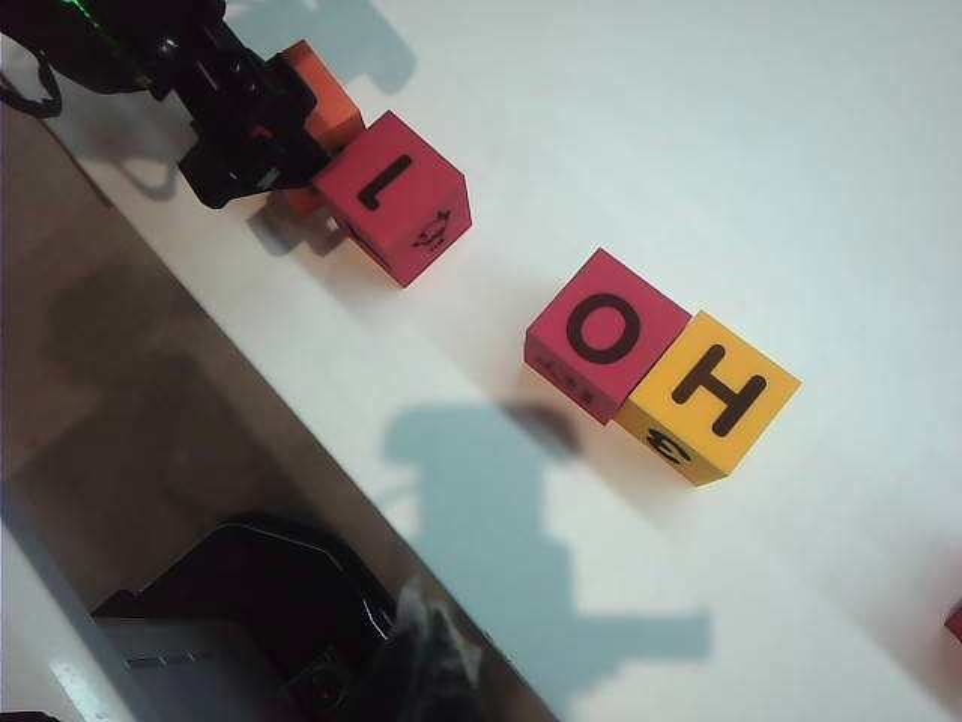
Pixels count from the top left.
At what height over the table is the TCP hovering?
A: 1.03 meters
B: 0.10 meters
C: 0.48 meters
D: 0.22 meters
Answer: D
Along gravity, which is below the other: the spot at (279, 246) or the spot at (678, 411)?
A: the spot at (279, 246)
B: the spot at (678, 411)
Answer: A
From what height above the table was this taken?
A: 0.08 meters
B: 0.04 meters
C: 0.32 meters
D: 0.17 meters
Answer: C
